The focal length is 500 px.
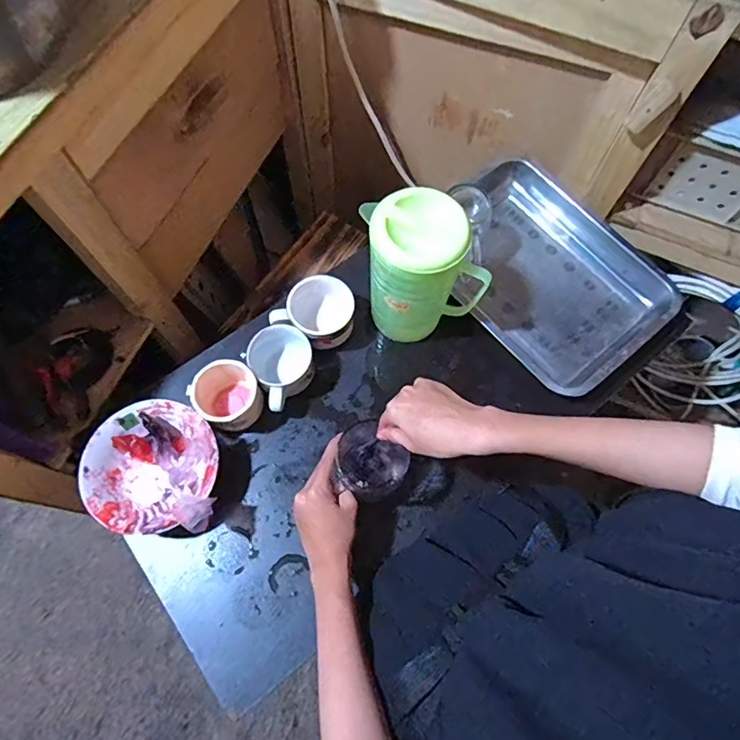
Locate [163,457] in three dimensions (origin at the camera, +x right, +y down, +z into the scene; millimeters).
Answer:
(-250, 106, 602)

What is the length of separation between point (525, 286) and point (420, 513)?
369 millimetres

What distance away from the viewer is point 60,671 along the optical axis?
1164mm

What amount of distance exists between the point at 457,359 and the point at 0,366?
61.7 centimetres

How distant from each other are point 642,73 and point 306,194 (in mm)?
660

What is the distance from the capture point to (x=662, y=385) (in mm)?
1132

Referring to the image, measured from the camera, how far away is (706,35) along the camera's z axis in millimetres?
580

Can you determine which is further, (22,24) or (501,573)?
(22,24)

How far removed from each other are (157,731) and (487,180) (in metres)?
1.347

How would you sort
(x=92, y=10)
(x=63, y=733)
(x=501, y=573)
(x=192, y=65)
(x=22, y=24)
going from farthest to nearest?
(x=63, y=733)
(x=192, y=65)
(x=92, y=10)
(x=22, y=24)
(x=501, y=573)

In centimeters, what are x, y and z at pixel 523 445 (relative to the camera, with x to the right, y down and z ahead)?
(13.4, 6.6, 43.5)

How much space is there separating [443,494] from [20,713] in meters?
1.208

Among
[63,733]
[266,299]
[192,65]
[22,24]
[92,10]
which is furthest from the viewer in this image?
[63,733]

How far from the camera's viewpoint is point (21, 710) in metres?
1.144

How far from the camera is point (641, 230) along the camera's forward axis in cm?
85.4

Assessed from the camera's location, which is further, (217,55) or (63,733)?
(63,733)

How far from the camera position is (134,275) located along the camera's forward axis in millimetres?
677

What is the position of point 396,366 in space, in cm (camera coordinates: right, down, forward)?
(3.7, -0.5, 69.3)

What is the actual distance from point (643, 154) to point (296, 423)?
637 mm

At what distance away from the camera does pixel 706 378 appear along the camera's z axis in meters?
1.067

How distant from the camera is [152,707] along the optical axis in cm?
113.5

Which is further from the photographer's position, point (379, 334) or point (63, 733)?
point (63, 733)

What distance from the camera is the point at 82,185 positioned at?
54.5cm
